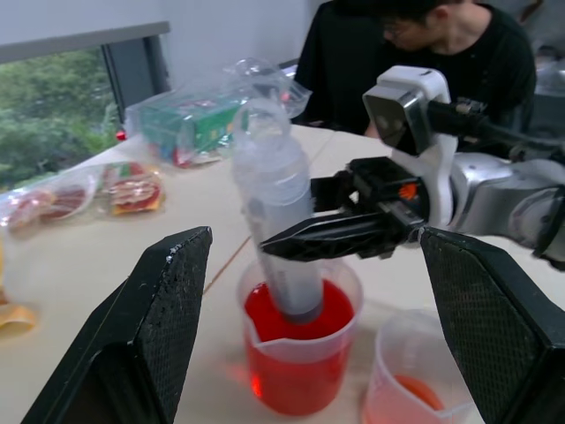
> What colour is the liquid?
Red
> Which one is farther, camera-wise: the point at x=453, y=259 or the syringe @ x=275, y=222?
the syringe @ x=275, y=222
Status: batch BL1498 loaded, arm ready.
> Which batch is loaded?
The loaded batch is BL1498.
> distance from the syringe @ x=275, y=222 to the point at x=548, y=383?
148 millimeters
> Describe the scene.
A robot arm's gripper holds a clear, syringe-like tube over a pale table, with its lower end in a cup. Another cup and some plastic-wrapped items are also on the table. Someone is in the background, and there is a window on the left with greenery outside.
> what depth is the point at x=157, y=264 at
71 millimeters
